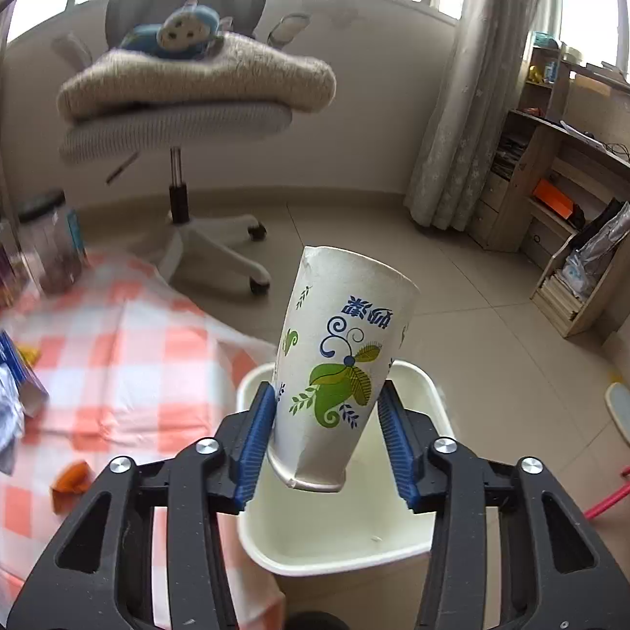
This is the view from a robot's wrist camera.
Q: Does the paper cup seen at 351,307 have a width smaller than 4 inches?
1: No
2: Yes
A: 2
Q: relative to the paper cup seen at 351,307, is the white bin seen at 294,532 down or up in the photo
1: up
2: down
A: 2
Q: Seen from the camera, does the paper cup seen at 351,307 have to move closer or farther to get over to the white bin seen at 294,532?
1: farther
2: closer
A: 1
